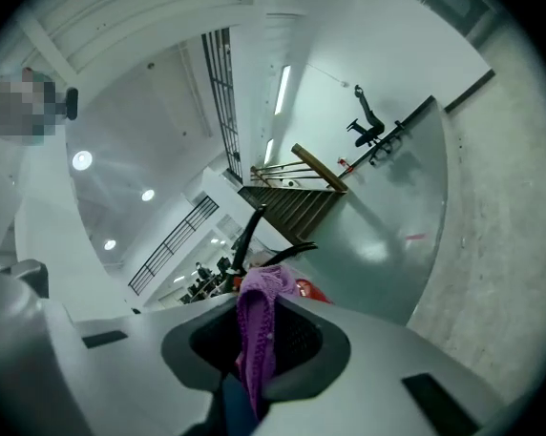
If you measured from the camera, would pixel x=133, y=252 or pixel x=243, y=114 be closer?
Pixel x=243, y=114.
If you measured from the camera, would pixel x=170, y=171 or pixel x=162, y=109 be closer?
Pixel x=162, y=109.
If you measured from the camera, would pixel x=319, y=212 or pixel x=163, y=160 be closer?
Pixel x=319, y=212.
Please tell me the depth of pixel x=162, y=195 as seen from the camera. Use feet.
16.6 feet.
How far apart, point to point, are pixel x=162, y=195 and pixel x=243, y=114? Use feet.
16.1 feet.
